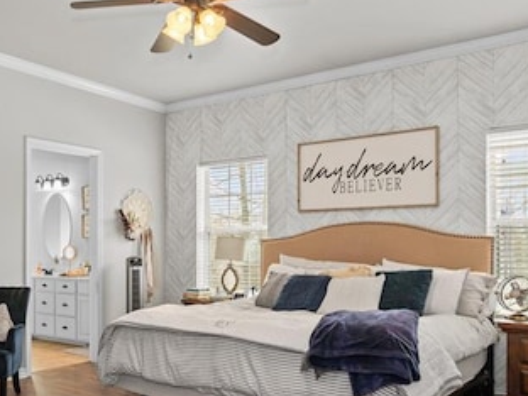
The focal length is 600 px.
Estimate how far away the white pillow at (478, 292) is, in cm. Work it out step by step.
Opposite edges: (481, 272), (474, 317)
Actual size ≈ 33.7 cm
Size in pixels = √((481 − 474)² + (317 − 272)²) = 46 px
Depth = focal length × actual size / size in pixels = 600 × 33.7 / 46 = 439.6 cm
